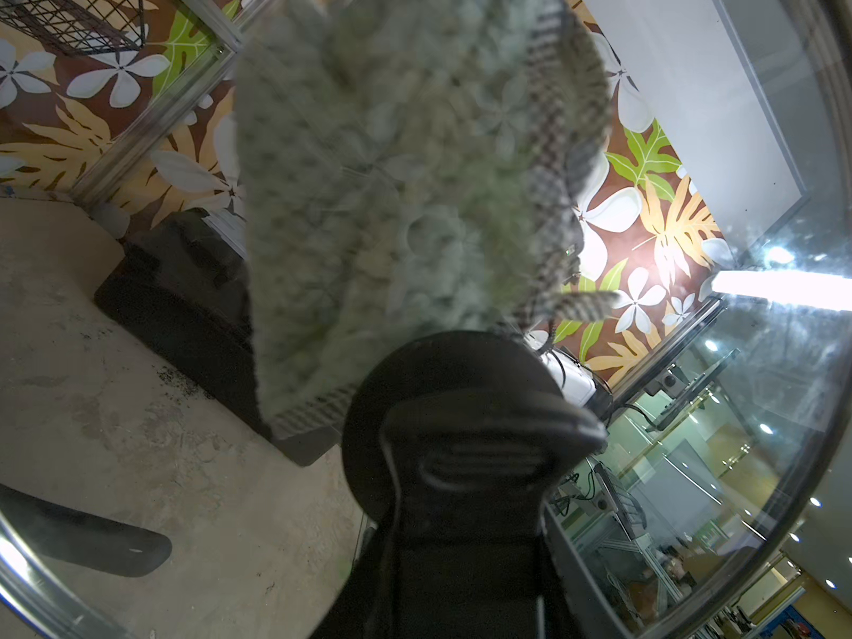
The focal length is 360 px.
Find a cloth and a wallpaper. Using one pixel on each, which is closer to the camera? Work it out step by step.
Cloth: pixel (424, 116), depth ≈ 8.4 cm
Wallpaper: pixel (51, 105), depth ≈ 51.2 cm
Comparison: 8.4 < 51.2
Closer to the camera: cloth
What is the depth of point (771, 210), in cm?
86.2
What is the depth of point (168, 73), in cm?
61.4
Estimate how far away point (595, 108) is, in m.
0.092
